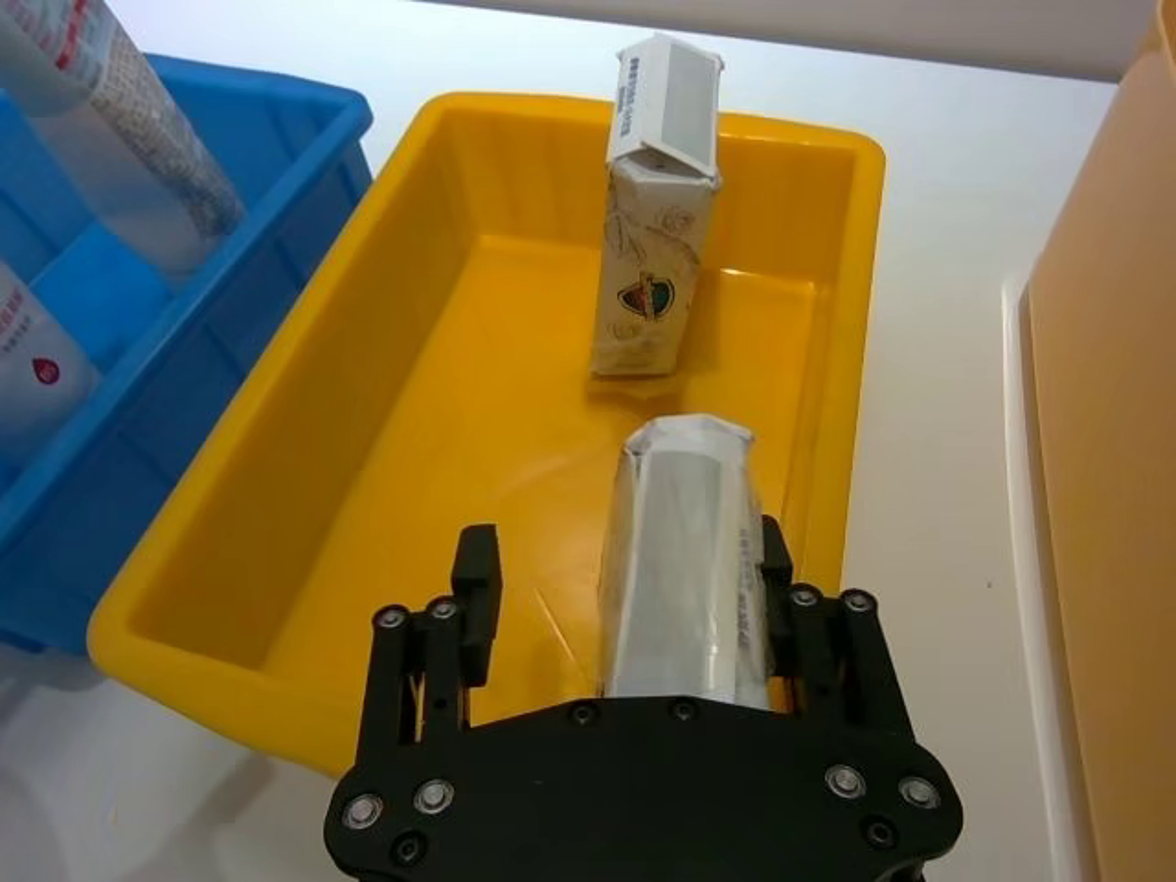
To grasp the carton @ [664, 173], what opening width is needed (cm)?
Answer:
3.1
What's the span of the carton @ [664, 173] along its longest direction (cm)?
Answer:
11.5
What's the range from the camera to the small yellow crate @ [423, 403] (cm)?
Answer:
29.2
what is distance of the carton @ [664, 173] to the camera
Measure in cm.
Answer:
20.8
